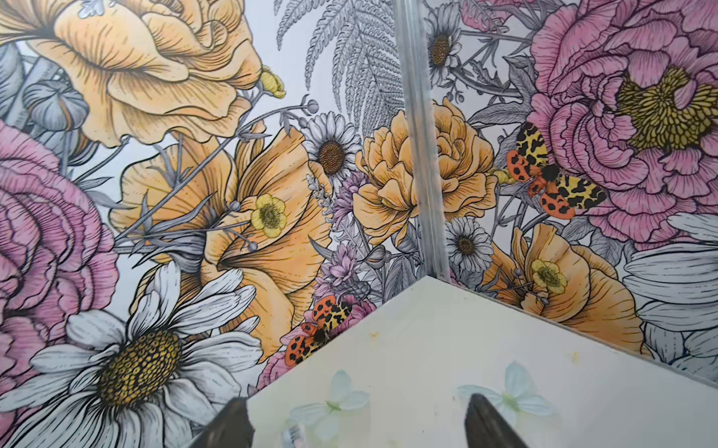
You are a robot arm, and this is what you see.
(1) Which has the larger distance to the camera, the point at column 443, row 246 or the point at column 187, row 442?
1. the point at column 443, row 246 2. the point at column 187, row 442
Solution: 1
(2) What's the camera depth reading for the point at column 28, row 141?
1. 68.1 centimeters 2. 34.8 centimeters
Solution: 2
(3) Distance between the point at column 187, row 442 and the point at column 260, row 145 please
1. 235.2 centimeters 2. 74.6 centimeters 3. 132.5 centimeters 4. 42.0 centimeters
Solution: 4
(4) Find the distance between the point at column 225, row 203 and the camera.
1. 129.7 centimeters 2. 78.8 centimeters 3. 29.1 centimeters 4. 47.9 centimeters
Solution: 4
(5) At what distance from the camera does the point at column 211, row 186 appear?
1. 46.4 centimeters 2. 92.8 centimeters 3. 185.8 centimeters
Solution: 1
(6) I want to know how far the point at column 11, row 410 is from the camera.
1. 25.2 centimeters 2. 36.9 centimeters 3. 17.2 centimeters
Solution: 2
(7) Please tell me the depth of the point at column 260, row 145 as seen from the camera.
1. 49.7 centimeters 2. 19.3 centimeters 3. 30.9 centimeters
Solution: 1
